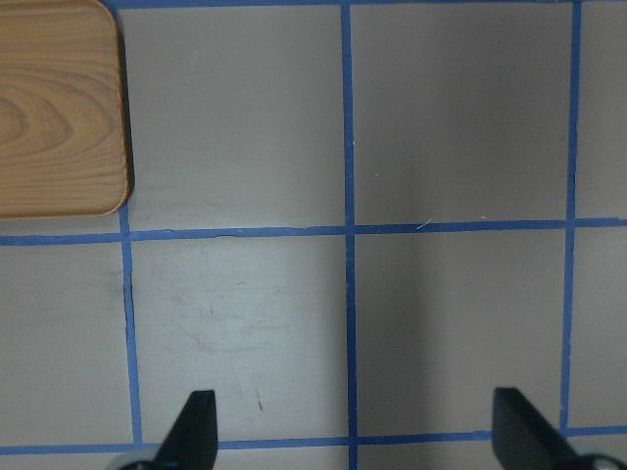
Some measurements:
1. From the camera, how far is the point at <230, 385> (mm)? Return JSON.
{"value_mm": 503}
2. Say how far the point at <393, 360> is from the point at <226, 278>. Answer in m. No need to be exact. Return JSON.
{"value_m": 0.21}
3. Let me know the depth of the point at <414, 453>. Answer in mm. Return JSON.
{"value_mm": 514}
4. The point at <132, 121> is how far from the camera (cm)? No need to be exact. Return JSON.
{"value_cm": 48}
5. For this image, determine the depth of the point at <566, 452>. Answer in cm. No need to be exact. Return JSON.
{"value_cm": 11}
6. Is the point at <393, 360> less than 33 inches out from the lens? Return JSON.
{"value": true}
